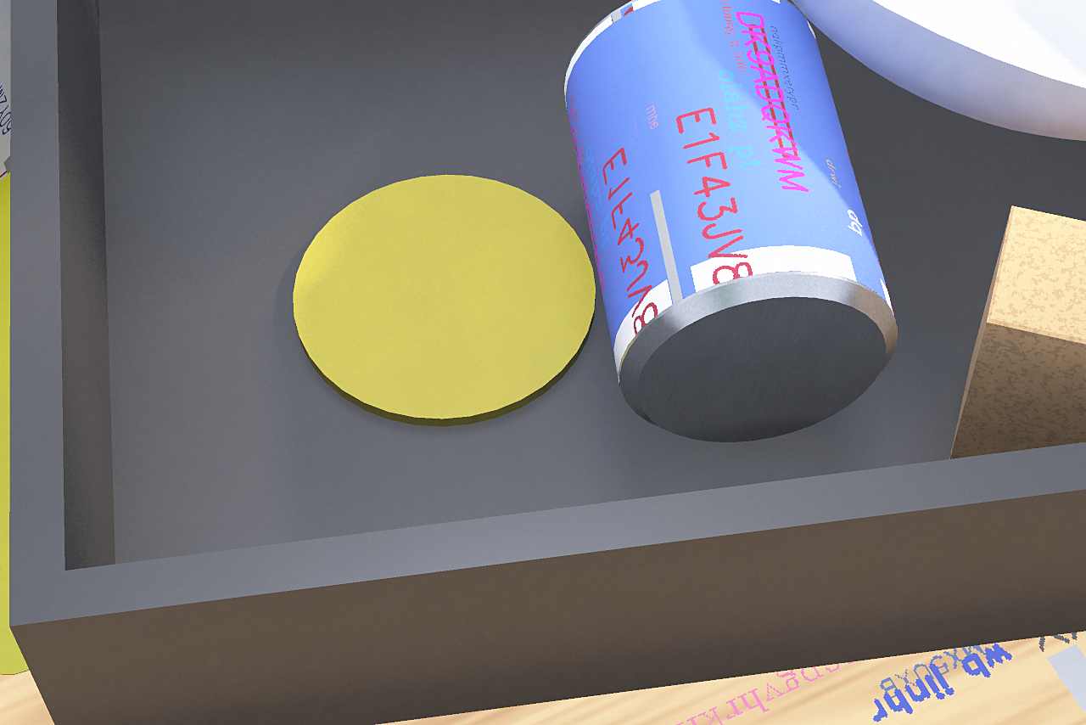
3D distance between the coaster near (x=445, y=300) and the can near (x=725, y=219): 4.2 inches
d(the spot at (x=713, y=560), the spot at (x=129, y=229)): 9.0 inches
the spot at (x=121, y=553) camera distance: 22.9 inches
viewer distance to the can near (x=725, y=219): 21.6 inches
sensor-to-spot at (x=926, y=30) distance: 22.1 inches
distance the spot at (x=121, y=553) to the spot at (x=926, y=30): 10.0 inches
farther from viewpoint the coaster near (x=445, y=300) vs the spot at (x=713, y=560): The coaster near (x=445, y=300)
